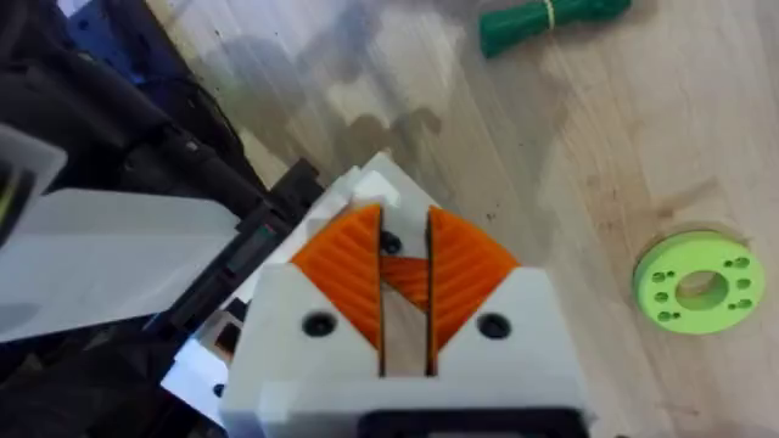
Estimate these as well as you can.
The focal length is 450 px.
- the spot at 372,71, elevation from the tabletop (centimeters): 0.0
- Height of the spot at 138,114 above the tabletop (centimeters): 17.7
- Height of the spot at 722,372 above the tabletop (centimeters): 0.0
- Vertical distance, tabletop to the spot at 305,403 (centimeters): 30.3
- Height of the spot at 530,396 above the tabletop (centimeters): 29.5
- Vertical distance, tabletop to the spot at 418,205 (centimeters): 17.1
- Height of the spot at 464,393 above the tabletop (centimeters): 29.6
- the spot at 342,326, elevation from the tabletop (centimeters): 28.4
